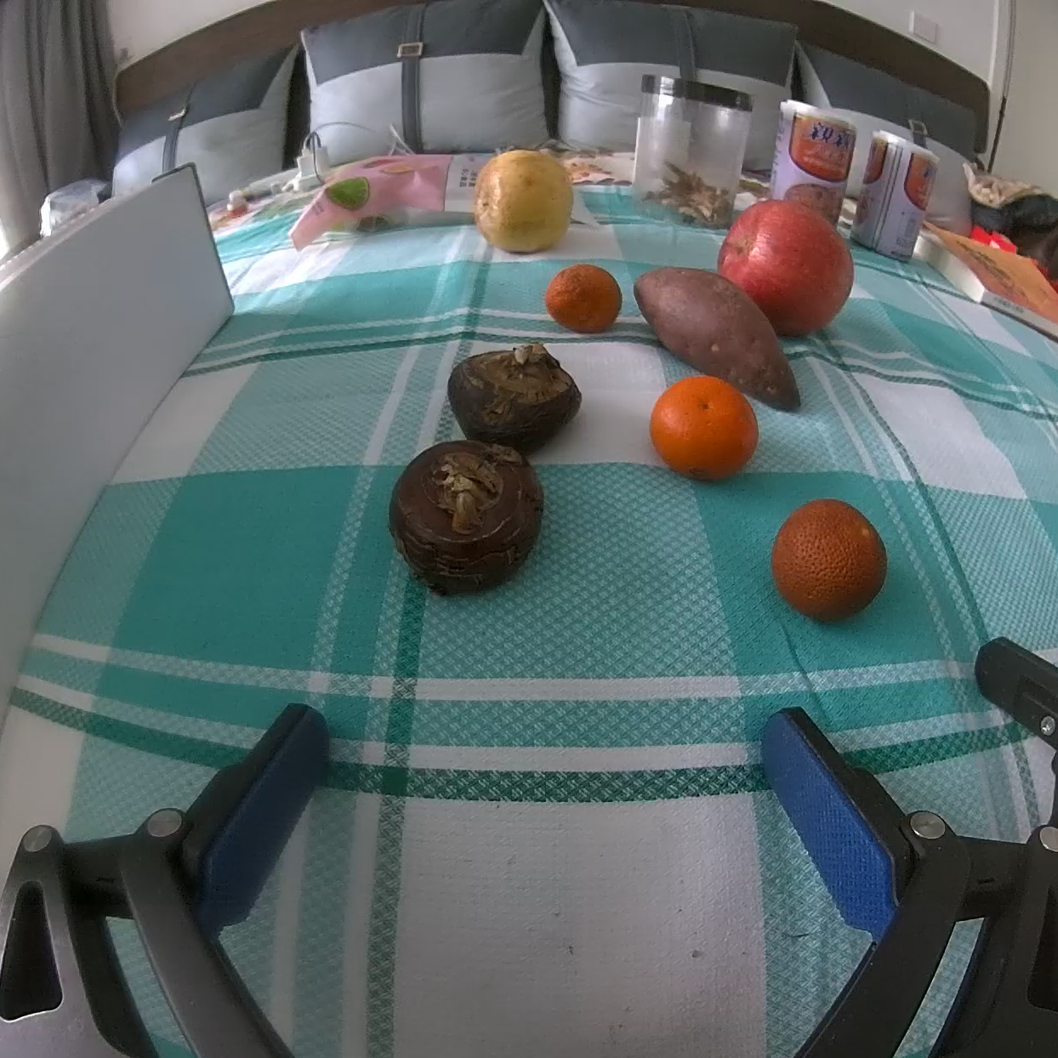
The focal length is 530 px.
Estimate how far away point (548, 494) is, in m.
0.154
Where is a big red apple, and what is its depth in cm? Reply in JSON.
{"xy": [786, 264], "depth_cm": 17.9}
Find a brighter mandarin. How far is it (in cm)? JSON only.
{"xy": [702, 426], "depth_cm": 14.1}
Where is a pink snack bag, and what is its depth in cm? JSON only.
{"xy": [378, 196], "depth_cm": 28.8}
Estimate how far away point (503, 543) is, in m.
0.123
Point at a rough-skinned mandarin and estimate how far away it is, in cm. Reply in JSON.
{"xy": [828, 558], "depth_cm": 11.2}
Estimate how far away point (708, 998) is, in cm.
7.4
